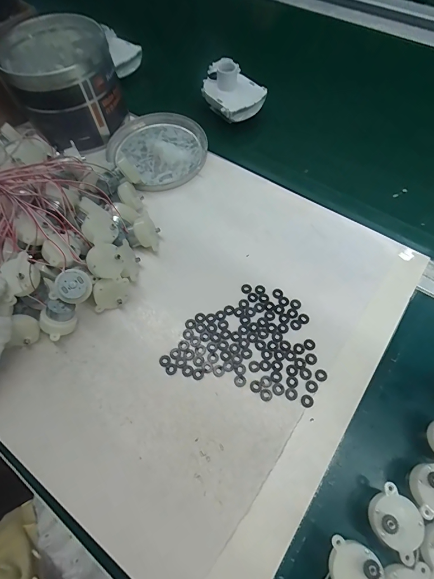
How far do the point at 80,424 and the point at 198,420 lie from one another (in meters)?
0.101

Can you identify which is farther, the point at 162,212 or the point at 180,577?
the point at 162,212

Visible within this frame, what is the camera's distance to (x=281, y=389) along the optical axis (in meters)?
0.279

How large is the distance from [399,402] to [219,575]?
196mm

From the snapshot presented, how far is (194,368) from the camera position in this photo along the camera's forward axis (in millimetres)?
291

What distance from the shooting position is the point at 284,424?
0.267m

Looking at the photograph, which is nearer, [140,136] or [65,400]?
[65,400]

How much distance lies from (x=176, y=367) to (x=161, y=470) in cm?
8.4

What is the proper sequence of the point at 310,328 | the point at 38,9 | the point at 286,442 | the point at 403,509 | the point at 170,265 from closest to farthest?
1. the point at 403,509
2. the point at 286,442
3. the point at 310,328
4. the point at 170,265
5. the point at 38,9

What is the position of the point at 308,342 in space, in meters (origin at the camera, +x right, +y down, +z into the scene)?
(0.087, 0.050, 0.297)

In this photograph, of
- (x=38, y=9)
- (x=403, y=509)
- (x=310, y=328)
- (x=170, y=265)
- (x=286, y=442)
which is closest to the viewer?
(x=403, y=509)

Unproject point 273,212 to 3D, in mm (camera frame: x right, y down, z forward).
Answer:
(66, -91, 369)

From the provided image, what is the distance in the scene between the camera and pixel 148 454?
0.847 feet

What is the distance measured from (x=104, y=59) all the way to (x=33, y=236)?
0.235 m

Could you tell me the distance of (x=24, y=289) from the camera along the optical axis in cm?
27.1

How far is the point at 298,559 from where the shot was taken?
22.7cm

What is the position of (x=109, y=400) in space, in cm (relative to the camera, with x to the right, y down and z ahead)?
(-9.6, 9.9, 27.9)

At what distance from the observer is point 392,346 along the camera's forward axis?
29.2 cm

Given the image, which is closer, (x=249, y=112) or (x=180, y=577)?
(x=180, y=577)

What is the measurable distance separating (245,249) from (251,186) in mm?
90

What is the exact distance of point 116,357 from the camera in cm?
30.0

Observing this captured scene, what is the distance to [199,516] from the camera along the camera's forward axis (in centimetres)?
24.0

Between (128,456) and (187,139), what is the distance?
388mm
